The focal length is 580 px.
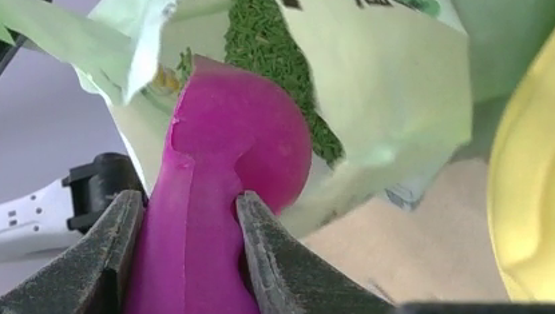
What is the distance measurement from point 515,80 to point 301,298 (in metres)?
0.187

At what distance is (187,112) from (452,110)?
94 millimetres

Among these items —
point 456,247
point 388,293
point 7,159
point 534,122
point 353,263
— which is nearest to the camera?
point 534,122

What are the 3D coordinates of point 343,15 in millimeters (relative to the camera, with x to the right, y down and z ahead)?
(20, -45, 188)

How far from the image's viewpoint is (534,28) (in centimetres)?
23.4

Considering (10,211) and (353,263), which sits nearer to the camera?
(353,263)

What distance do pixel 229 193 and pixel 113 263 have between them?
4.4 centimetres

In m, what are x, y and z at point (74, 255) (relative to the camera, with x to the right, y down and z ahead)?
(-0.034, 0.017, 0.095)

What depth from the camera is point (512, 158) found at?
194 millimetres

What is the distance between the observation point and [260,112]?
17.0 cm

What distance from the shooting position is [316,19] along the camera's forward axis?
18.4cm

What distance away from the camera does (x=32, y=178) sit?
86.4 centimetres

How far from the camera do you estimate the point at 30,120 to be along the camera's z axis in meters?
0.819

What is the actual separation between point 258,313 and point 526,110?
133 millimetres

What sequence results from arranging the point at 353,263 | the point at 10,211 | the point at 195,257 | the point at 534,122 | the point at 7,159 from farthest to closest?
the point at 7,159, the point at 10,211, the point at 353,263, the point at 534,122, the point at 195,257

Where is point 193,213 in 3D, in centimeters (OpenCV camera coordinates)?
(-1.7, 1.1, 11.7)

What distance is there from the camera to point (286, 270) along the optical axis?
0.304 feet

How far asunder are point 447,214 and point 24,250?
0.419 metres

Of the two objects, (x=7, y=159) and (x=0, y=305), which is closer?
(x=0, y=305)

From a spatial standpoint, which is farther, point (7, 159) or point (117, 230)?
point (7, 159)

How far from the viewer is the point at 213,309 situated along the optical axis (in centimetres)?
9.3

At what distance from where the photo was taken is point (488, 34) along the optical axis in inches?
9.13

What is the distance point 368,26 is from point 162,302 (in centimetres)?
12.6
